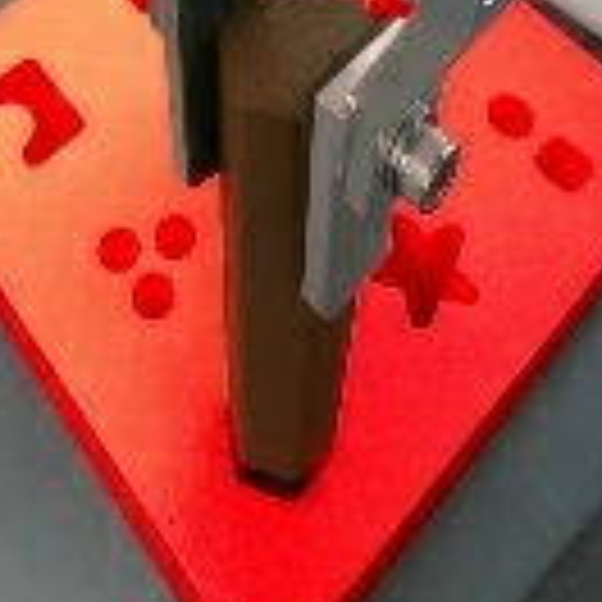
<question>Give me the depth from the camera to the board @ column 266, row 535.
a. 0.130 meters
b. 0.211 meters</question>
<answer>b.</answer>
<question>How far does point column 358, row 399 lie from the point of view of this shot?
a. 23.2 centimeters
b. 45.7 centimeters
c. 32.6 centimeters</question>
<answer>a.</answer>
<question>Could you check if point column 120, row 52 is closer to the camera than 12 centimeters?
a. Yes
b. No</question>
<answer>b.</answer>
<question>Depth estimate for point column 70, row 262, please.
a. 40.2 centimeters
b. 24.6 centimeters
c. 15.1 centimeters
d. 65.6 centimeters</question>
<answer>b.</answer>
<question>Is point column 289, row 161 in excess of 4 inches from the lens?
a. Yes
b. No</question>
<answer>a.</answer>
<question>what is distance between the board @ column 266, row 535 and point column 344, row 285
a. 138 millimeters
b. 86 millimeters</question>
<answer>b.</answer>
